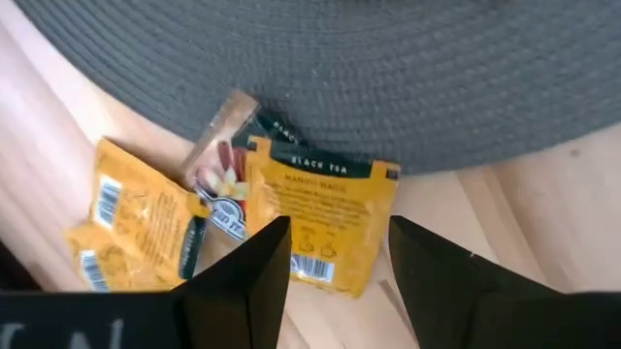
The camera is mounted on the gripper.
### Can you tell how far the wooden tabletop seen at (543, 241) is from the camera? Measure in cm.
Approx. 12.9cm

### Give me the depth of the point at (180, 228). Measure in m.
Approx. 0.164m

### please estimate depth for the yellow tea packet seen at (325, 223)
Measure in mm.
Approx. 144mm

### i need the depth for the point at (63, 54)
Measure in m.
Approx. 0.156m

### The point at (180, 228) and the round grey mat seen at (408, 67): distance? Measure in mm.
Approx. 134mm

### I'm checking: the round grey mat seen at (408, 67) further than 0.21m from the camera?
No

